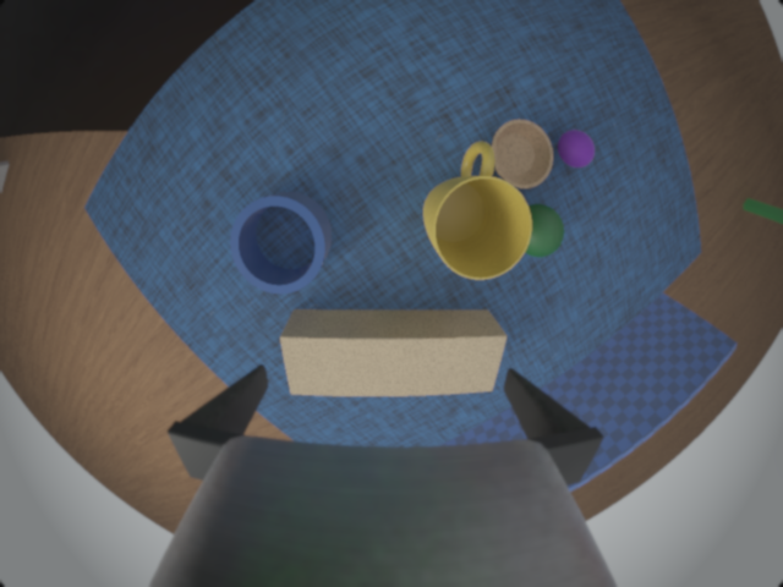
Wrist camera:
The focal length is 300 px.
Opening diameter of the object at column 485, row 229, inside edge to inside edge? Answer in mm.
79
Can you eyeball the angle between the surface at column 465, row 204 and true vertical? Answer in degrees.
90
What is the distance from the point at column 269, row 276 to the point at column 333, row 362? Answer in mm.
108
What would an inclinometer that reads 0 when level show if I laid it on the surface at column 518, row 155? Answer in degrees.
0
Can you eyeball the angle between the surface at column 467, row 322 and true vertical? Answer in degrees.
0
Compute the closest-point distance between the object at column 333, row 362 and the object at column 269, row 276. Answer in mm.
40
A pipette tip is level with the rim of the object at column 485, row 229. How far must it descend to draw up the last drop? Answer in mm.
90
